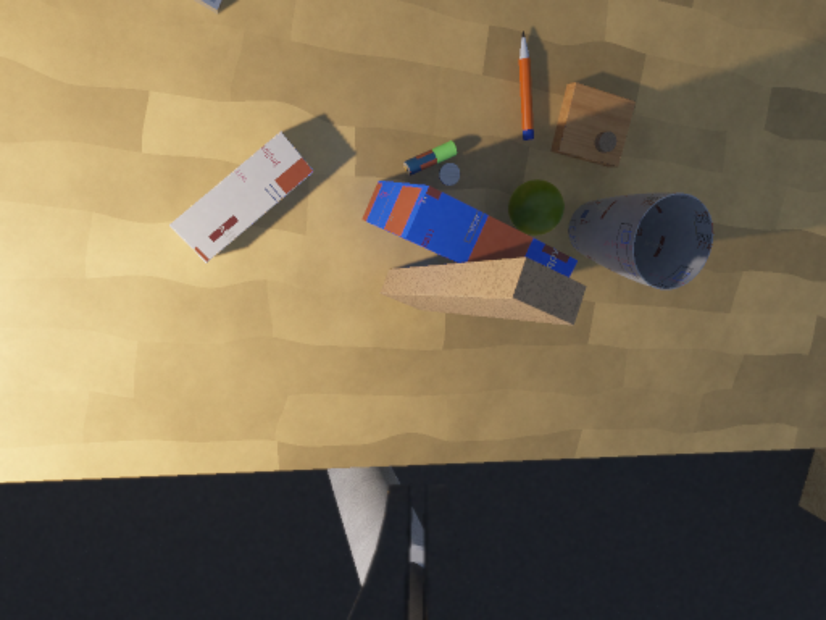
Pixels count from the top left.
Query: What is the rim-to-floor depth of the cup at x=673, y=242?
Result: 121 millimetres
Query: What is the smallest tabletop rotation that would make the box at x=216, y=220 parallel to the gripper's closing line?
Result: 40 deg
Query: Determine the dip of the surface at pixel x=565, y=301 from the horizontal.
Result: 12 deg
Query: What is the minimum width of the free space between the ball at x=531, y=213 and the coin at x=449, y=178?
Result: 53 millimetres
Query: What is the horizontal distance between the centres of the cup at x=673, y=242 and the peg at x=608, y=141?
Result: 88 millimetres
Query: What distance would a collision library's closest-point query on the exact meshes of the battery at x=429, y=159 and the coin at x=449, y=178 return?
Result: 5 millimetres
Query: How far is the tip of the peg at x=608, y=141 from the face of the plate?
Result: 8 millimetres
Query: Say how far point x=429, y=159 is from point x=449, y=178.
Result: 32 millimetres
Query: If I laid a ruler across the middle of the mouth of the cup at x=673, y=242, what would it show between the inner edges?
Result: 82 millimetres
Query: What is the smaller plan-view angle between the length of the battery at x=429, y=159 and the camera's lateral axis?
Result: 22 deg
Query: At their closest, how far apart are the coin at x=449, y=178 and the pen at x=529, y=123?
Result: 71 millimetres
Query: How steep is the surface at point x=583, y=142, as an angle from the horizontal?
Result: 0 deg
